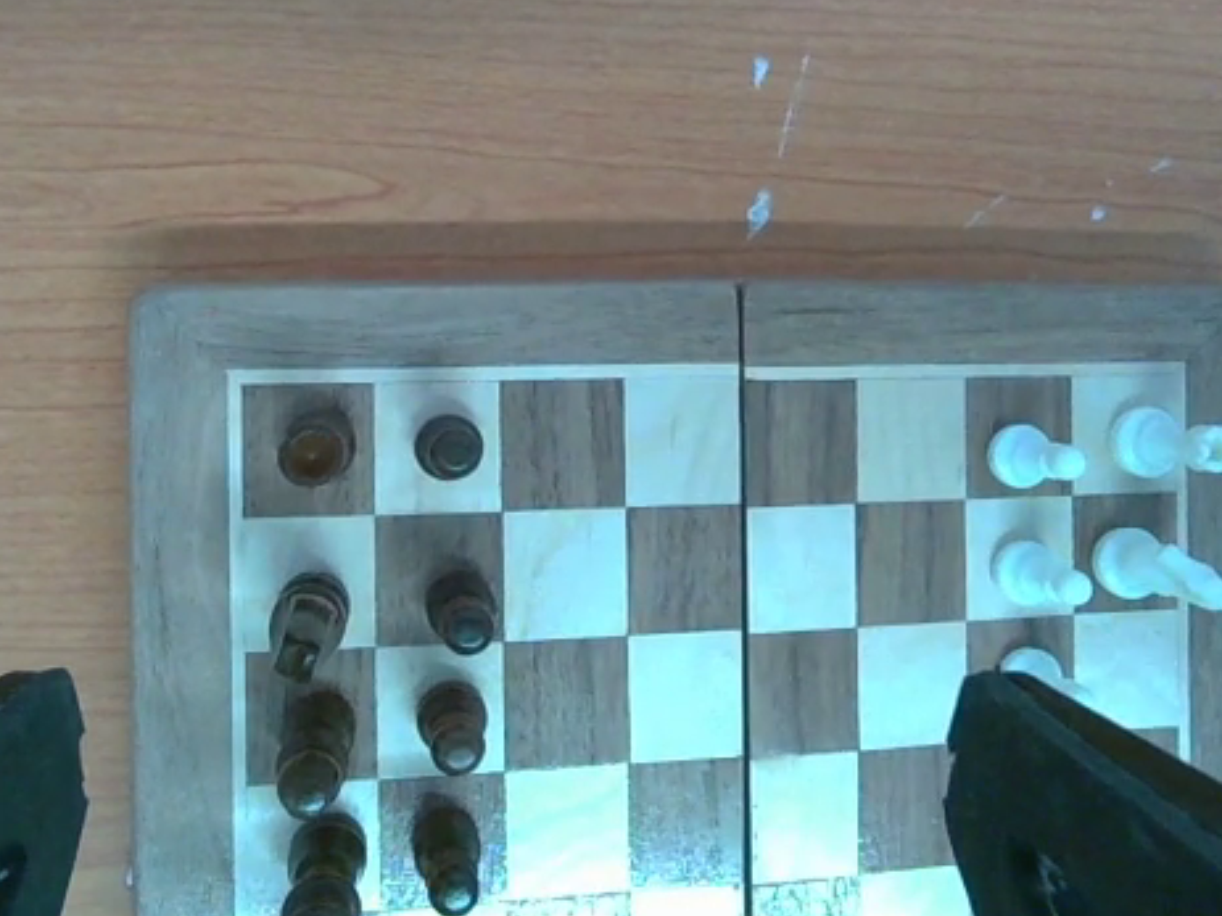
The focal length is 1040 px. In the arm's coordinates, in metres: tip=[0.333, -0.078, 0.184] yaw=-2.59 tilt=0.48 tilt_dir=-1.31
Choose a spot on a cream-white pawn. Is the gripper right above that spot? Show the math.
Cream-white pawn: pixel (1028, 458)
Spot straight below the gripper: (426, 531)
Offset right in the picture ~ 0.147 m
Offset up in the picture ~ 0.015 m
Picture right, in the arm's axes = (cos(yaw), sin(yaw)) = (cos(-2.59), sin(-2.59)) = (-0.852, -0.524)
Picture up, in the arm's axes = (-sin(yaw), cos(yaw)) = (0.524, -0.852)
Move = offset right * picture right + offset up * picture up = 0.147 * (-0.852, -0.524) + 0.015 * (0.524, -0.852) = (-0.117, -0.090) m
Goal = tip + move = (0.333, -0.078) + (-0.117, -0.090) = (0.216, -0.168) m
Length of the move = sqrt((-0.117)**2 + (-0.090)**2) = 0.148 m
Lined up (within 0.02 m)? 0.148 >= 0.02, so no
